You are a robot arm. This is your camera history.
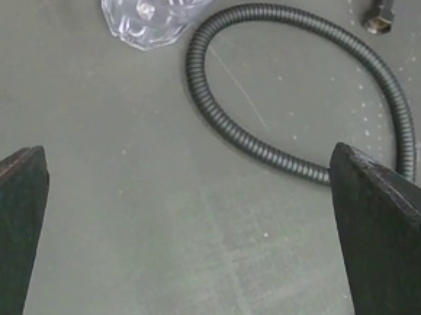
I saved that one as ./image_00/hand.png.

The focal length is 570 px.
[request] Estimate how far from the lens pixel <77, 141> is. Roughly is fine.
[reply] 39 cm
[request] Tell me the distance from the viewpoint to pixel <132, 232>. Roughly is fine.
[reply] 39 cm
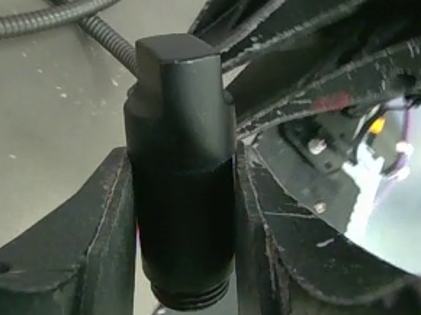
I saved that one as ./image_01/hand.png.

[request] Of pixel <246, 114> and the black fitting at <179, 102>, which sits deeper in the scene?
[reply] Pixel <246, 114>
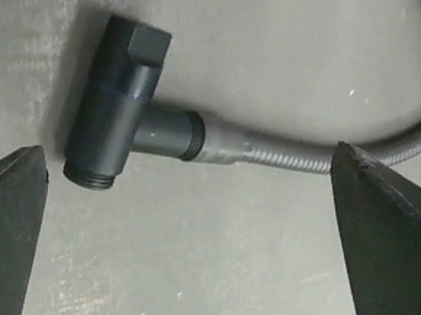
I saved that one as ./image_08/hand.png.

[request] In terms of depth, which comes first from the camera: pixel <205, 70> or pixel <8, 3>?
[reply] Pixel <8, 3>
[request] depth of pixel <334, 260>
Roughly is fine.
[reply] 37 cm
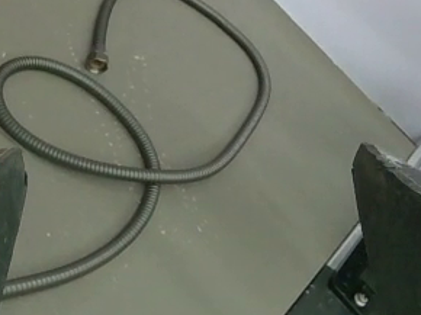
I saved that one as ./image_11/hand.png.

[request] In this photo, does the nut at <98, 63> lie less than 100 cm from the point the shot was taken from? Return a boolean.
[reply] True
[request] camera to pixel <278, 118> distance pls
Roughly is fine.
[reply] 73 cm
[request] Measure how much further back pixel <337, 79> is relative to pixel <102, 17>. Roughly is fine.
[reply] 21 cm
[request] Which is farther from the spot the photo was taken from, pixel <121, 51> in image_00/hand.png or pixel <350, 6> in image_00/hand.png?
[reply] Pixel <350, 6> in image_00/hand.png
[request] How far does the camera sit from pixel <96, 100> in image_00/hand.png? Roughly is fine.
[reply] 40 cm
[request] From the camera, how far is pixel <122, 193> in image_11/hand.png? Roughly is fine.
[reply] 55 cm
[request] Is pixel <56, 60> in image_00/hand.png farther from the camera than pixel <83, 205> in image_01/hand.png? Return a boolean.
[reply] True
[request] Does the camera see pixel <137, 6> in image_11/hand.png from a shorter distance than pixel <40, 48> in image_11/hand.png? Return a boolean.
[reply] False
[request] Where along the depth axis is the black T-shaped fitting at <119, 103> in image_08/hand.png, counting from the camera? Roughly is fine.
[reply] 20 cm
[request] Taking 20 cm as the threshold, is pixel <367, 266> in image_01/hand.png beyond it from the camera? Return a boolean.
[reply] False
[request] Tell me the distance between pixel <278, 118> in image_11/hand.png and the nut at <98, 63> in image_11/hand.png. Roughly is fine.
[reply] 25 cm
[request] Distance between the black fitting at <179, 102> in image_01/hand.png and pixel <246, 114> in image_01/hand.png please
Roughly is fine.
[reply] 7 cm
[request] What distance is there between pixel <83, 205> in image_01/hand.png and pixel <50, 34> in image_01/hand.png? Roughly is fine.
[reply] 29 cm
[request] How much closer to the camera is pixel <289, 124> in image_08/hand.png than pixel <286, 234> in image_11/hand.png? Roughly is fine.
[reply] 33 cm
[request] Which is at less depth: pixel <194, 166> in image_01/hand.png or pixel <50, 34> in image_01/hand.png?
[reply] Pixel <194, 166> in image_01/hand.png
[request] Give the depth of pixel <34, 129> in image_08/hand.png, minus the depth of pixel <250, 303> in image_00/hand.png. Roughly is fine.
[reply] -19 cm
